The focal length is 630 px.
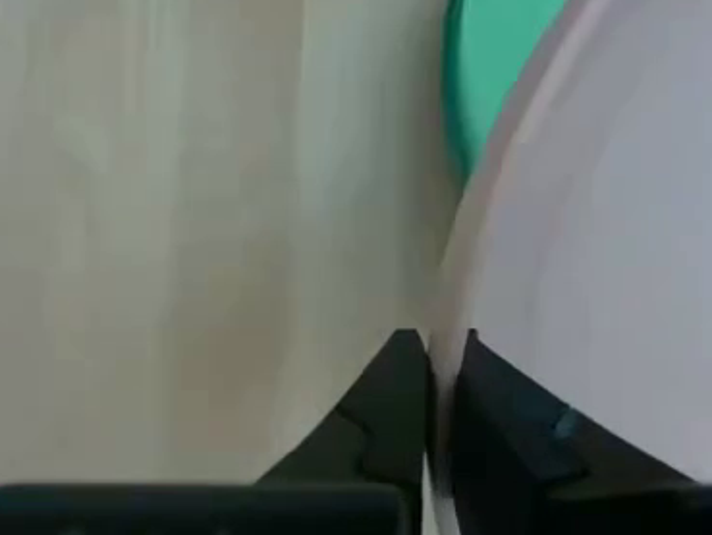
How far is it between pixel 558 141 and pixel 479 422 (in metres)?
0.061

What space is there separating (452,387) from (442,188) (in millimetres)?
192

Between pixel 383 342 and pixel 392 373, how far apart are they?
178 millimetres

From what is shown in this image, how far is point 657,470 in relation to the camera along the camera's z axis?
0.061 meters

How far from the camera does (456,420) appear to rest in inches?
3.40

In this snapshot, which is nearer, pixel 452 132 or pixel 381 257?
pixel 452 132

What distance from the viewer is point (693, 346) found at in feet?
0.453

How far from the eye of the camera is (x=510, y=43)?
0.226m

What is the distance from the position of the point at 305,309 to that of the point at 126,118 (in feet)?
0.337

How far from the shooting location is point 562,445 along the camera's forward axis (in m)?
0.065

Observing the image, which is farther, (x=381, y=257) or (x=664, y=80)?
(x=381, y=257)

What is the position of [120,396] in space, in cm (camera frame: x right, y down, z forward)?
(-8.9, 4.9, 23.7)

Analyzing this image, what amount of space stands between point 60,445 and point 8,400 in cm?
2.5

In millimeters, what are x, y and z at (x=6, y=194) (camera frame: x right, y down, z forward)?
(-129, -27, 230)

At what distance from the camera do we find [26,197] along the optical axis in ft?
0.758

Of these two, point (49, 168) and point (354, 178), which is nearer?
point (49, 168)

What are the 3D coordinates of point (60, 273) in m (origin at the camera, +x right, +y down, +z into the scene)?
(-0.110, 0.002, 0.233)

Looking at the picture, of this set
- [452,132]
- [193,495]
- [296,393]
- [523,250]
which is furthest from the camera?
[296,393]

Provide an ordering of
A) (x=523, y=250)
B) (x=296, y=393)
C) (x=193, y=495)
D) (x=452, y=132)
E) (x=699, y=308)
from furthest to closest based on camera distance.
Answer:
(x=296, y=393)
(x=452, y=132)
(x=699, y=308)
(x=523, y=250)
(x=193, y=495)

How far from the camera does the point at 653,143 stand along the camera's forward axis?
0.401ft

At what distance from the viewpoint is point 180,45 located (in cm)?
24.7

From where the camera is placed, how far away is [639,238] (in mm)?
127

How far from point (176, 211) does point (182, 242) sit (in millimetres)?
12
